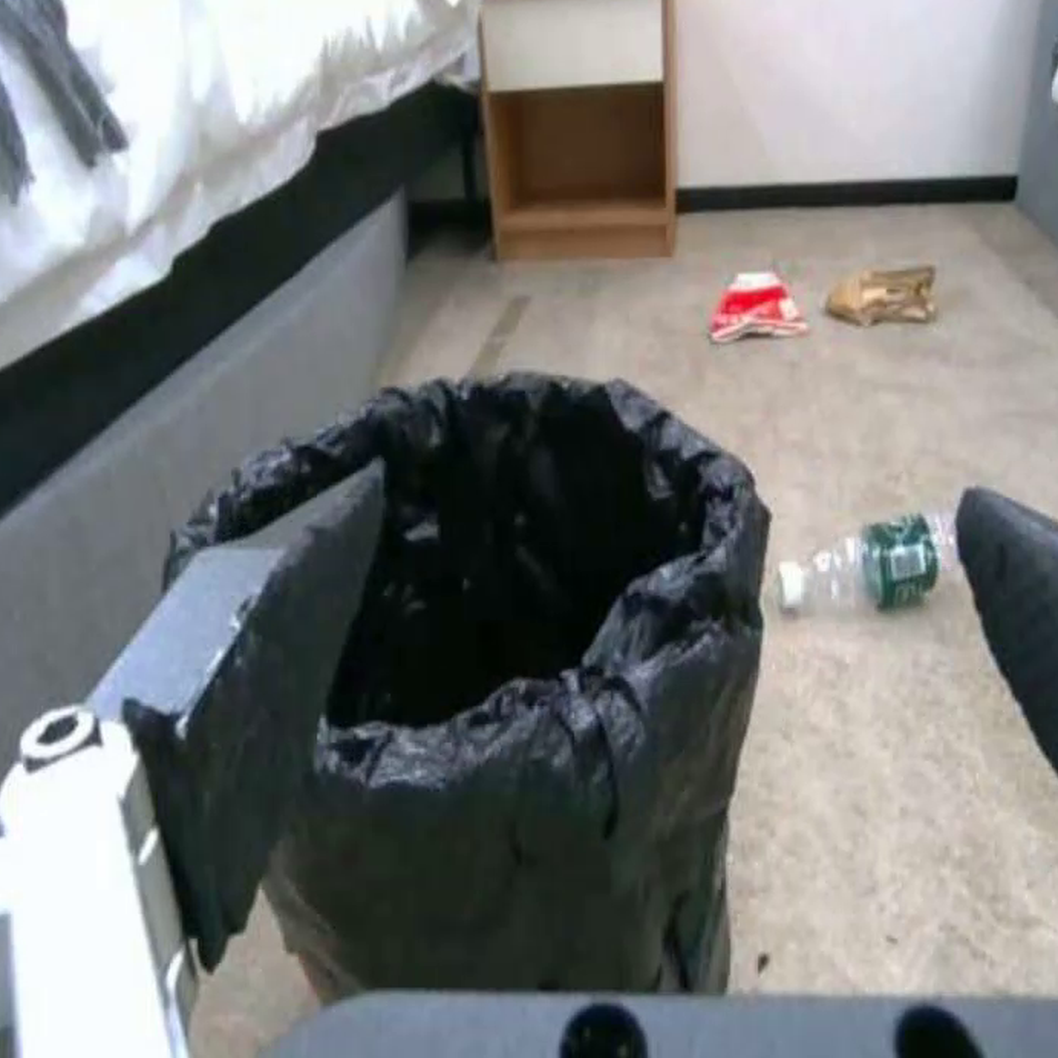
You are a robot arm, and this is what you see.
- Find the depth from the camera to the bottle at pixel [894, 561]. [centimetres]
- Depth: 71.5 centimetres.
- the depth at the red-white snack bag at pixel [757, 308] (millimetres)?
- 1309 millimetres, roughly.
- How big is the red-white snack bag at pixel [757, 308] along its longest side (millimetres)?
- It's 137 millimetres long.
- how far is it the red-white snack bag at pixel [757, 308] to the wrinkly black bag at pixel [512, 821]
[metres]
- 1.156 metres or so.
